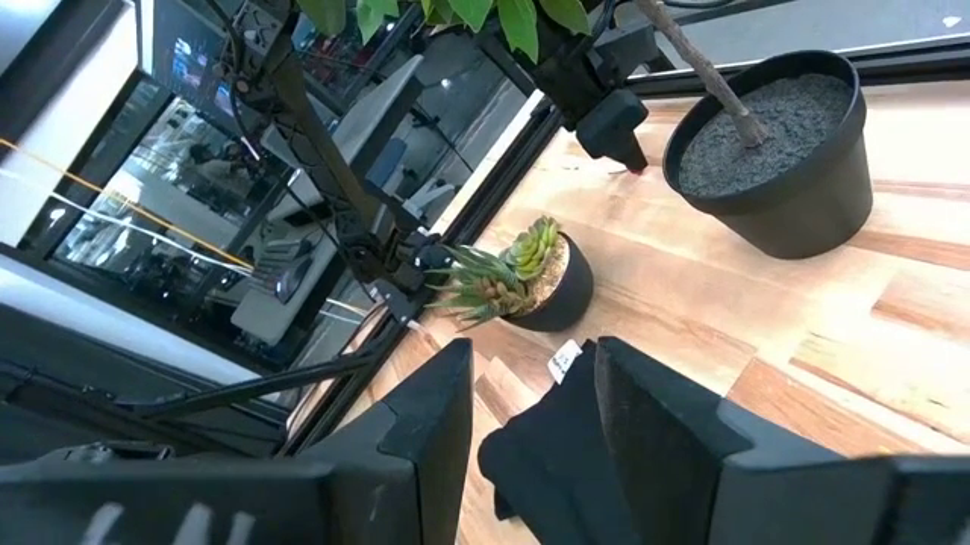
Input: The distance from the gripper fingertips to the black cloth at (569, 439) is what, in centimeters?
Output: About 29.4 cm.
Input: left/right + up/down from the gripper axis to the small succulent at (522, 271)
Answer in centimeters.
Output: Right: 1.5 cm; down: 10.5 cm.
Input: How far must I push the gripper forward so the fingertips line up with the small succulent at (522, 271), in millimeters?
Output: About 337 mm.
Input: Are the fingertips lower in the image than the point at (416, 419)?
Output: No.
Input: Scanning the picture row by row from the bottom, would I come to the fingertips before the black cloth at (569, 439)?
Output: No.
